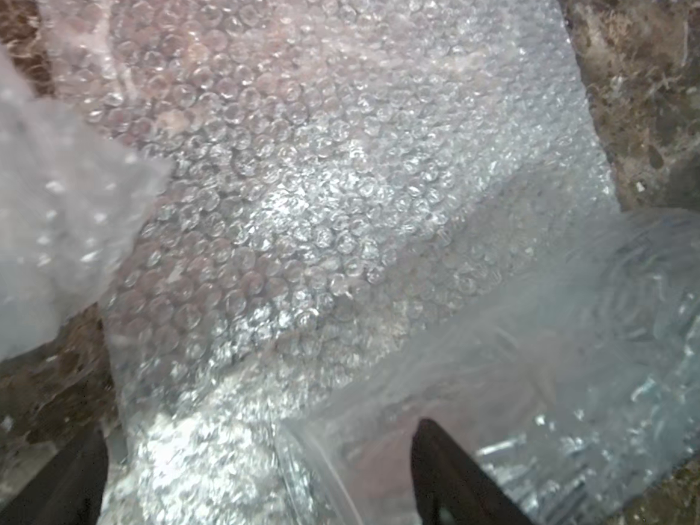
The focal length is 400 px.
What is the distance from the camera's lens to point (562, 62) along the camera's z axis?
284 millimetres

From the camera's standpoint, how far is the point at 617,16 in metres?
0.322

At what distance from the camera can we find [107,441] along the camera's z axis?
0.137m

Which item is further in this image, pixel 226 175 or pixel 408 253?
pixel 408 253

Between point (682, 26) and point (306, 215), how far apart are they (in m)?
0.362

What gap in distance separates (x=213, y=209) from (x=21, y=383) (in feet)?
0.296

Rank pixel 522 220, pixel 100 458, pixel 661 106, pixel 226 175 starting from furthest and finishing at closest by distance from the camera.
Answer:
1. pixel 661 106
2. pixel 522 220
3. pixel 226 175
4. pixel 100 458

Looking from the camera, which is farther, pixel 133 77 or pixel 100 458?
pixel 133 77

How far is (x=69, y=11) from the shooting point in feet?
0.432

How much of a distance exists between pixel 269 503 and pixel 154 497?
0.150ft

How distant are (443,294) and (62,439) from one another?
0.576 ft

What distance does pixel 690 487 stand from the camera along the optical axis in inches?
12.12

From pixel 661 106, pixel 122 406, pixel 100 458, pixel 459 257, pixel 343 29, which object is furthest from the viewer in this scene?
pixel 661 106

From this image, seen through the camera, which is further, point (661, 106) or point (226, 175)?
point (661, 106)

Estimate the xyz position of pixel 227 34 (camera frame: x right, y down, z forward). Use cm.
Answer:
(-5.5, -9.7, 16.7)

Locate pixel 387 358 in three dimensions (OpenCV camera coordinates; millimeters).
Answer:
(15, 40, 202)

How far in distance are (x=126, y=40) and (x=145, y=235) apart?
0.253 ft

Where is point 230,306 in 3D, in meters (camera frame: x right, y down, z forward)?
(-0.050, 0.017, 0.163)

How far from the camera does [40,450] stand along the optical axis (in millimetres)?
125

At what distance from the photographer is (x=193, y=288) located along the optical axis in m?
0.155

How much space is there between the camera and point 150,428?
0.145 metres

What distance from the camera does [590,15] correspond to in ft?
1.006

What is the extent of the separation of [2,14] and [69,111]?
4.3 centimetres
